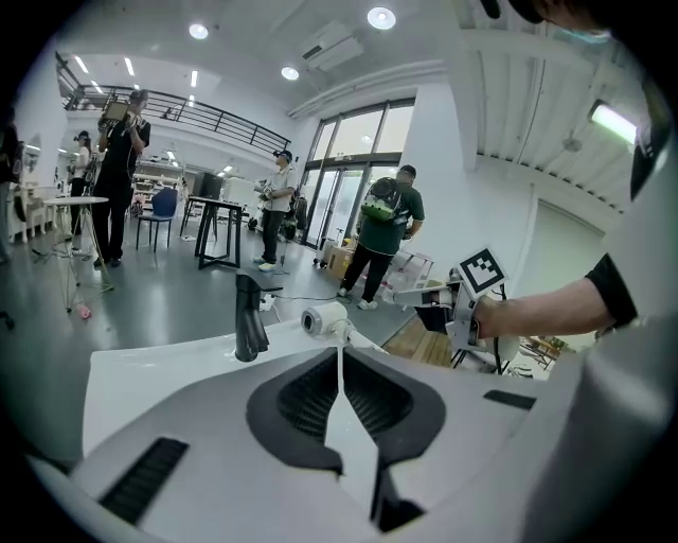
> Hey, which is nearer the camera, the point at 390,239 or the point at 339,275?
the point at 390,239
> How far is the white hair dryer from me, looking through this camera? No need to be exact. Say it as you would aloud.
thirty-eight centimetres
